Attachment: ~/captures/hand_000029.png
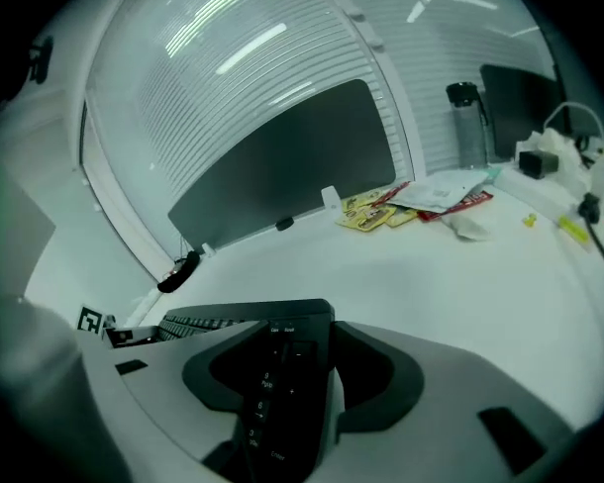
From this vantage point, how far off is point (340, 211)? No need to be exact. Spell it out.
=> thirty-four centimetres
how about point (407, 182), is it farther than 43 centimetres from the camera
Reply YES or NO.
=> NO
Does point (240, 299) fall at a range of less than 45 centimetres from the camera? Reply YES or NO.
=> YES
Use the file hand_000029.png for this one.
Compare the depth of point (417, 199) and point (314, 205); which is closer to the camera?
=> point (417, 199)
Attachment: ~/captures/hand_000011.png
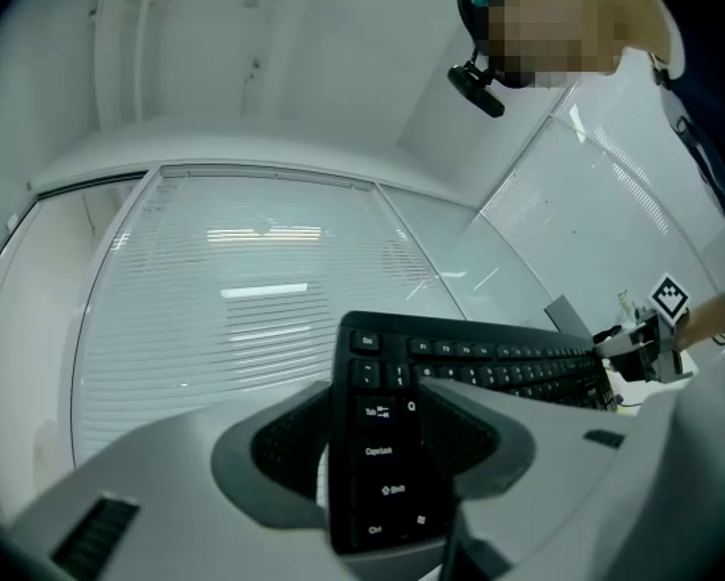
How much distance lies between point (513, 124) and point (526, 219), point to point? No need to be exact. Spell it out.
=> ninety-five centimetres
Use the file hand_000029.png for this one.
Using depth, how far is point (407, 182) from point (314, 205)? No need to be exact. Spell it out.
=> twenty-three centimetres
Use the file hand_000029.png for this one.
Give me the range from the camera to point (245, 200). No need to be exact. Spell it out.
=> forty-one centimetres
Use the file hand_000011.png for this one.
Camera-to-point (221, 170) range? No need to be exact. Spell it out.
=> seventy-eight centimetres
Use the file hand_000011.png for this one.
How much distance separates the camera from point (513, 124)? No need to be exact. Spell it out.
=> one hundred twenty-four centimetres
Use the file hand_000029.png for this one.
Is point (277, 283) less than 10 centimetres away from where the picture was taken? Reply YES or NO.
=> NO
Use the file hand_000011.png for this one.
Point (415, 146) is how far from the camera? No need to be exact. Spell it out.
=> two hundred twenty-two centimetres
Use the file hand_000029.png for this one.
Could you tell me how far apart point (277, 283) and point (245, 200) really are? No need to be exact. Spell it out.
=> twenty-nine centimetres
